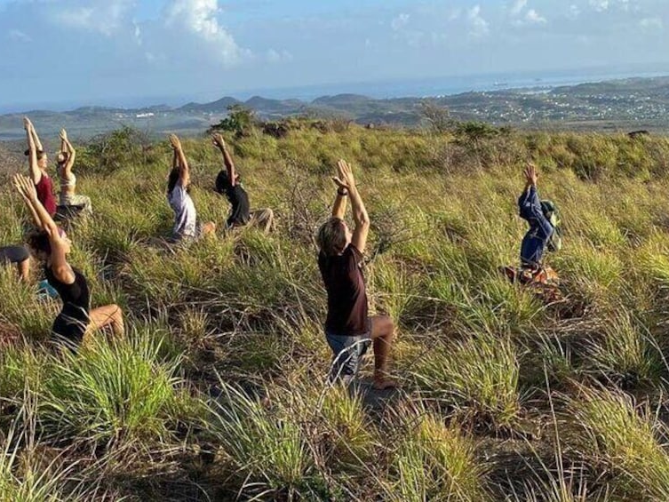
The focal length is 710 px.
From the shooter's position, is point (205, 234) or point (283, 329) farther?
point (205, 234)

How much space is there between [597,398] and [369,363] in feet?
5.92

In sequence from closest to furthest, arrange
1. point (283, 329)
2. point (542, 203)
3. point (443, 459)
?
1. point (443, 459)
2. point (283, 329)
3. point (542, 203)

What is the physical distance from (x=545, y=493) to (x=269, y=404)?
1536 mm

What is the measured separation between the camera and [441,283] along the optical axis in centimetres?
591

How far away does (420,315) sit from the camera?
228 inches

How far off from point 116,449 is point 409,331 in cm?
253

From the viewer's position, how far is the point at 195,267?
21.8ft

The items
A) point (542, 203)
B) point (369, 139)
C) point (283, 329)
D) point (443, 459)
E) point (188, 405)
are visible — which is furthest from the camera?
point (369, 139)

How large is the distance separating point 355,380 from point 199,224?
15.0 feet

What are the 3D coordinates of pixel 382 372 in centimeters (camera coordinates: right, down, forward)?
(31, 80, 466)

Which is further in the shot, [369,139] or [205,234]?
[369,139]

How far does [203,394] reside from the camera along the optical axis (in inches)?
176

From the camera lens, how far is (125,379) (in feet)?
13.2

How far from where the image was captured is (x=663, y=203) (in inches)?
426

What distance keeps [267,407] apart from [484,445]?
1.21 m

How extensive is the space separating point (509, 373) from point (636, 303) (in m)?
1.83

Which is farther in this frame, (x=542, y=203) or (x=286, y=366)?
(x=542, y=203)

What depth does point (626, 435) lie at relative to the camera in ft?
11.3

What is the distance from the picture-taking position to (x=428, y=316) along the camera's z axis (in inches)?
225

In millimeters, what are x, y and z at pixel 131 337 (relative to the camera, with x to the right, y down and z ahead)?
(-1440, 610, 5012)

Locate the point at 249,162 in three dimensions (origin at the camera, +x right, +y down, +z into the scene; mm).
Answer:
(-2211, -2302, 18373)

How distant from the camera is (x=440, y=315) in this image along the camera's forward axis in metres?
5.66
